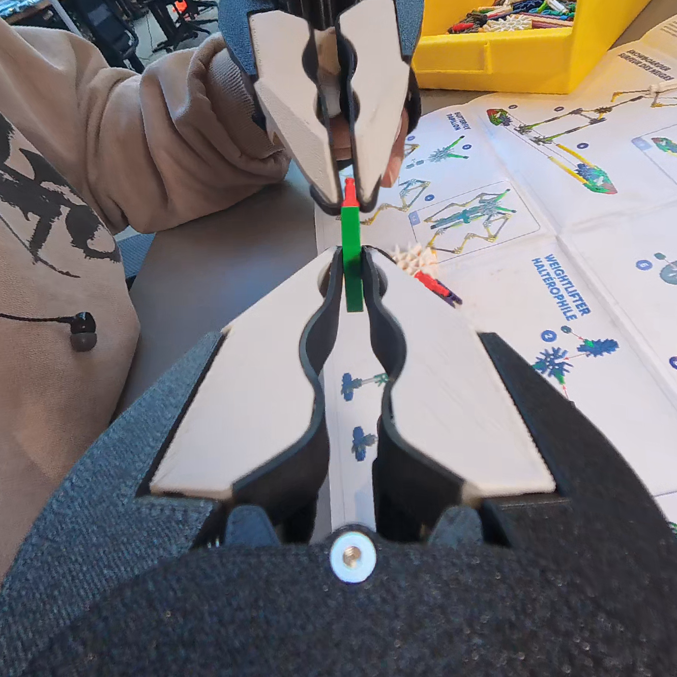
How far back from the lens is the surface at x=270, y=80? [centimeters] That's 15.5 centimeters.
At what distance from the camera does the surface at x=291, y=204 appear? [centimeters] That's 33.7 centimeters.
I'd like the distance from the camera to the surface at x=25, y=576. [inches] I'd say 2.3 inches.
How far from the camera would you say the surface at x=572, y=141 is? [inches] It's roughly 10.1 inches from the lens.
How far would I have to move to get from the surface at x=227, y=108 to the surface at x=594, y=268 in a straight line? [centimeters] Straight line: 26.6 centimeters.
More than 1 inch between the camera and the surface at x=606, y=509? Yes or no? yes
